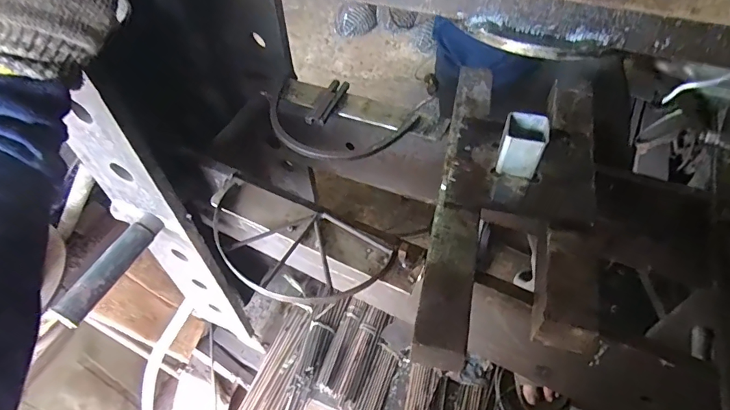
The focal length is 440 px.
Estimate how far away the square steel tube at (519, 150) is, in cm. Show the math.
Endpoints: (531, 113), (518, 177)
Actual span ~ 7.3 cm
Apparent span = sqrt((531 - 518)**2 + (177 - 113)**2) = 65 px
Distance from the camera = focal length * actual span / apparent span = 440 * 7.3 / 65 = 49.4 cm
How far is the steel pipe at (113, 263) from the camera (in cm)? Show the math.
Endpoints: (158, 217), (59, 321)
Actual span ~ 18.1 cm
Apparent span = sqrt((158 - 59)**2 + (321 - 217)**2) = 144 px
Distance from the camera = focal length * actual span / apparent span = 440 * 18.1 / 144 = 55.3 cm
